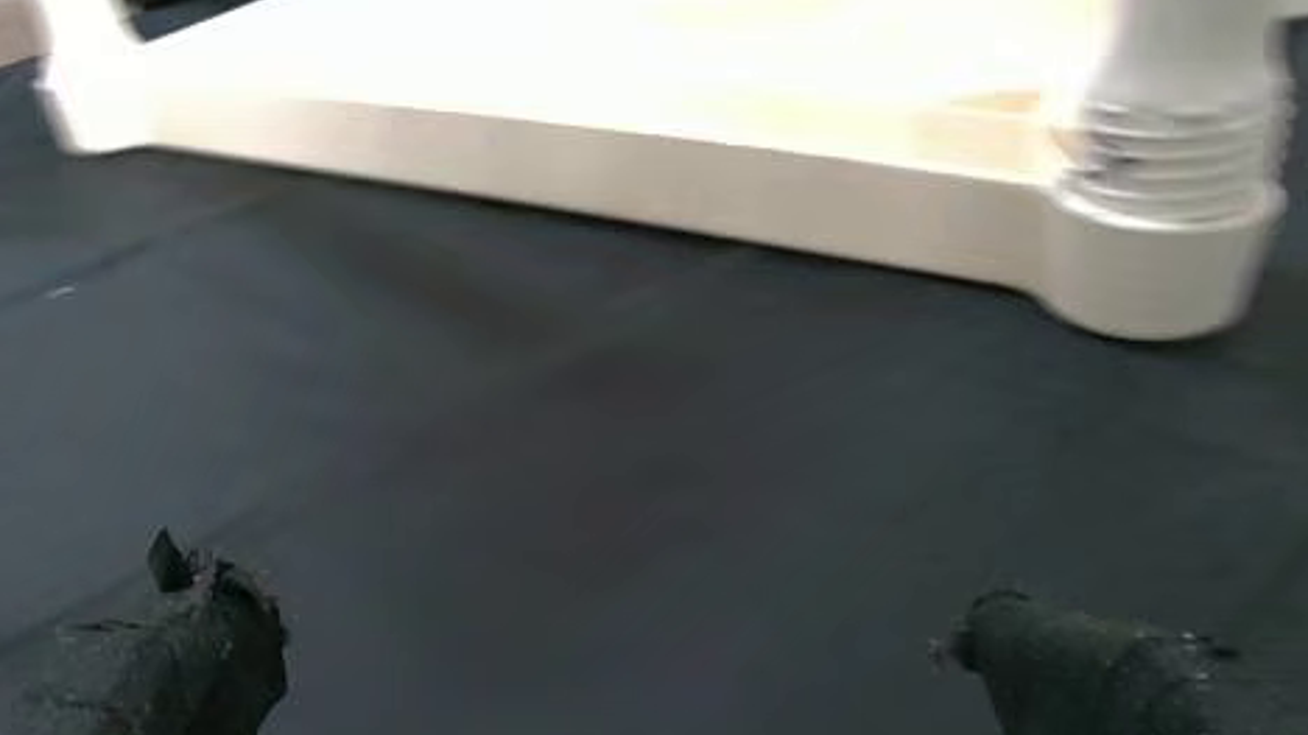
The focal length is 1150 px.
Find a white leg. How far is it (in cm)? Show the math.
Position in the image: (1166, 194)
Edges: (1114, 39), (1283, 76)
Size in the image = sqrt((1283 - 1114)^2 + (76 - 39)^2) = 173 px
Real size: about 3.8 cm
Depth = focal length * real size / size in the image = 1150 * 3.8 / 173 = 25.3 cm
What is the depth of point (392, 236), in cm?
39.4
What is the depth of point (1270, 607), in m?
0.207
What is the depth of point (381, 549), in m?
0.251
